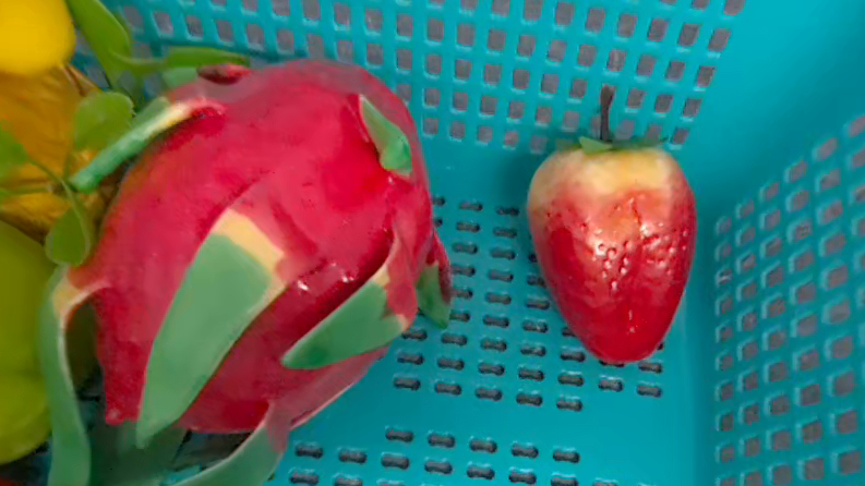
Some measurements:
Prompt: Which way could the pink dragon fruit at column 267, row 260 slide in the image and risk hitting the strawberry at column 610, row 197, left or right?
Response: right

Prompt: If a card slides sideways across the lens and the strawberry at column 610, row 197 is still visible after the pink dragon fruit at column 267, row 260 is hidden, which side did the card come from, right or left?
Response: left

